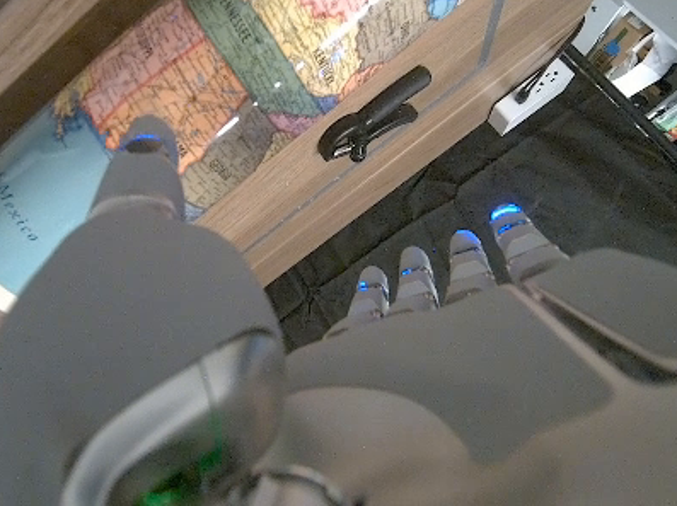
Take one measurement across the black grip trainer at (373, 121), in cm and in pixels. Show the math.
True span ≈ 16.1 cm
Opposite edges: (324, 160), (432, 75)
Apparent span = √((432 − 324)² + (160 − 75)²) = 137 px
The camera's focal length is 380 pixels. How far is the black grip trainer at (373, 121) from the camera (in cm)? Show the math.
Distance from the camera = focal length × true span ÷ apparent span = 380 × 16.1 ÷ 137 = 44.7 cm
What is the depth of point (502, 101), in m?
0.75
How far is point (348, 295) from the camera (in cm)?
92.7
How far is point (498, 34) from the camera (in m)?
0.52
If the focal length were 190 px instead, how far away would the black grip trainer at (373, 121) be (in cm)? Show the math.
Distance from the camera = focal length × true span ÷ apparent span = 190 × 16.1 ÷ 137 = 22.3 cm
